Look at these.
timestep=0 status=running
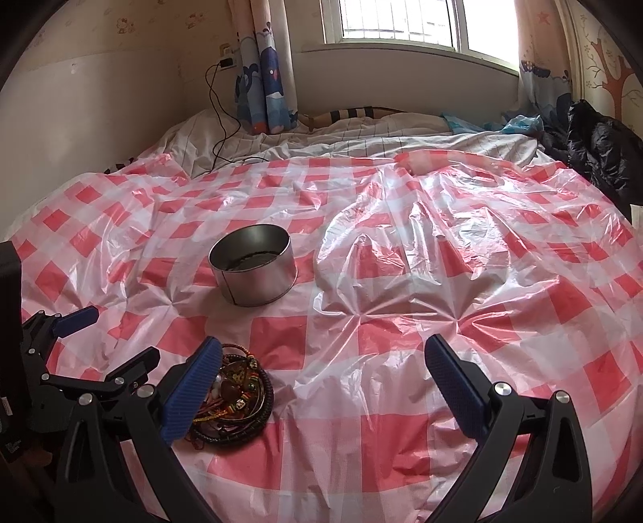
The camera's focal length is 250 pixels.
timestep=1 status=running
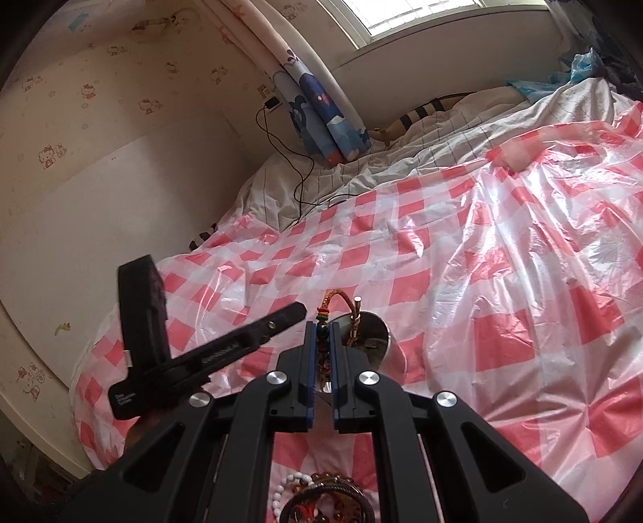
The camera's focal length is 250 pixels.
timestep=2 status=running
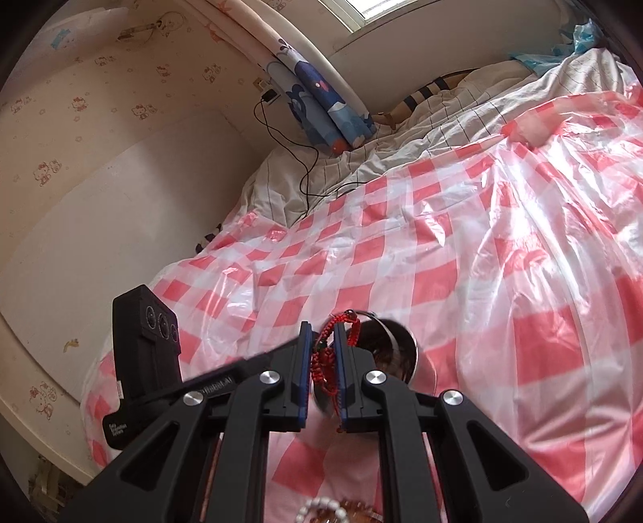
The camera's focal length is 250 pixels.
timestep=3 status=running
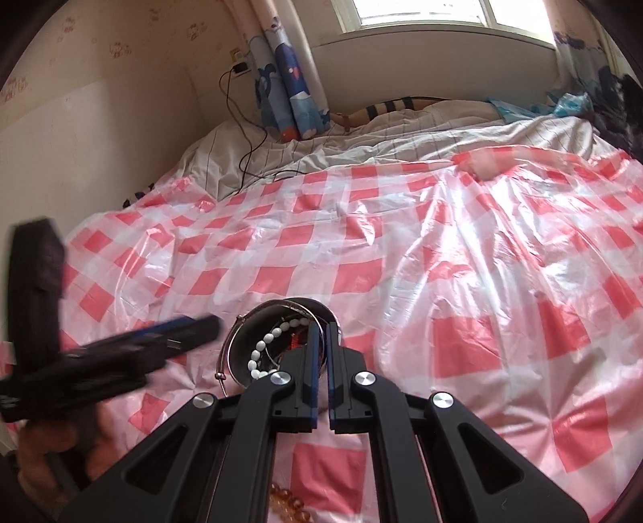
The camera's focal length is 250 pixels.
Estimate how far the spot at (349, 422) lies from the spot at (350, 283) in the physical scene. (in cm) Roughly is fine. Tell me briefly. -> Roughly 22 centimetres in a straight line.
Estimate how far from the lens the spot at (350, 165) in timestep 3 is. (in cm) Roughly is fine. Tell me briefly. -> I'd say 55 centimetres.
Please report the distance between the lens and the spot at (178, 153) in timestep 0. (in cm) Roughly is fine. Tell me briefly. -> Its depth is about 65 centimetres.
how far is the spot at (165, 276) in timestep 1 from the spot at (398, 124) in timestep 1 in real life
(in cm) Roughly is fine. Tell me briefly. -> Roughly 92 centimetres in a straight line.
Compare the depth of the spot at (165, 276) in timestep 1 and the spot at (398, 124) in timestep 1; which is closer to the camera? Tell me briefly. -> The spot at (165, 276) in timestep 1 is closer.
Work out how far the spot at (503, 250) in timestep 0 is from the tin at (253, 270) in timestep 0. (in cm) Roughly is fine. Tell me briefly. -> Just about 31 centimetres.
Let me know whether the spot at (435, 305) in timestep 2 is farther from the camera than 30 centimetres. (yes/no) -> No.
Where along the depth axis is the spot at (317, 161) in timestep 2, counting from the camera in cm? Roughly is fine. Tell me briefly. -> Around 81 centimetres.
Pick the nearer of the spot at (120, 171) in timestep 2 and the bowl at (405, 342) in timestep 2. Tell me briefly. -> The bowl at (405, 342) in timestep 2.
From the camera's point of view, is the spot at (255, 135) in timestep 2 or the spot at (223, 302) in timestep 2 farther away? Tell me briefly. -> The spot at (255, 135) in timestep 2.
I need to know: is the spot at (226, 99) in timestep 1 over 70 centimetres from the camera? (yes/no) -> Yes.
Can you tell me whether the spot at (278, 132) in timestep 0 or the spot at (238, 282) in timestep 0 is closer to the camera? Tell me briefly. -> It's the spot at (238, 282) in timestep 0.
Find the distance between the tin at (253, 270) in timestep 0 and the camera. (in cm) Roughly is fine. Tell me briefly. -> About 24 centimetres.
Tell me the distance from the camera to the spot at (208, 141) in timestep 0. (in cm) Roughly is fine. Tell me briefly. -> 73 centimetres, roughly.
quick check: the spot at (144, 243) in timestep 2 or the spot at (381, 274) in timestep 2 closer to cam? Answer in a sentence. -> The spot at (381, 274) in timestep 2 is closer to the camera.
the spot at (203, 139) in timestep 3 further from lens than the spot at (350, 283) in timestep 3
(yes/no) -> Yes.
